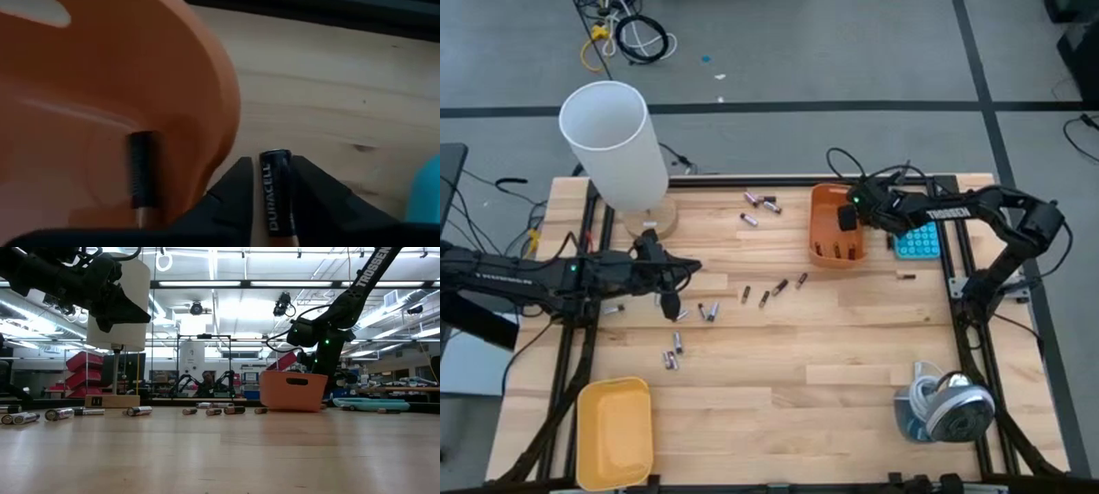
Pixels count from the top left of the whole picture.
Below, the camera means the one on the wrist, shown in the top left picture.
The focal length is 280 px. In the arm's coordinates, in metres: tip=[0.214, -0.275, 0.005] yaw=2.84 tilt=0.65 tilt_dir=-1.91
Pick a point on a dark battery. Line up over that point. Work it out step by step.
Dark battery: at (274, 194)
Where the gripper would land: (261, 167)
Gap right in the image ≈ 0.005 m
Gap up in the image ≈ -0.011 m
Image right, in the arm's axes = (cos(yaw), sin(yaw)) = (cos(2.84), sin(2.84)) = (-0.955, 0.297)
Image up, in the arm's axes = (-sin(yaw), cos(yaw)) = (-0.297, -0.955)
Move = gap right * image right + gap up * image up = 0.005 * (-0.955, 0.297) + (-0.011) * (-0.297, -0.955) = (-0.002, 0.012) m
New position = tip + move = (0.214, -0.275) + (-0.002, 0.012) = (0.212, -0.263) m
Distance to move = sqrt((-0.002)^2 + 0.012^2) = 0.012 m
Lined up before the move (within 0.02 m)? 0.012 < 0.02, so yes
